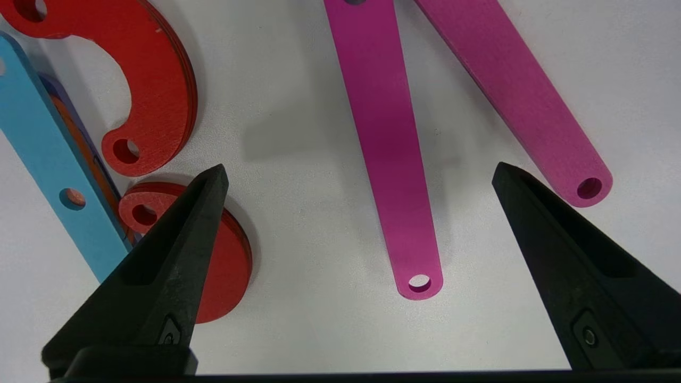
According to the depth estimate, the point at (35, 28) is 4.3 inches from the camera.
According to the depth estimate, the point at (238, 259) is 5.8 inches from the camera.
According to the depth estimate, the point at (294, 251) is 6.1 inches from the camera.
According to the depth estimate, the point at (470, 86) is 4.8 inches from the camera.
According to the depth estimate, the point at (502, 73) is 4.5 inches from the camera.
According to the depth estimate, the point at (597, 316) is 2.9 inches from the camera.
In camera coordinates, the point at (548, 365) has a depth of 7.2 inches.
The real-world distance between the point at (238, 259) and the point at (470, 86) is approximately 4.6 inches.
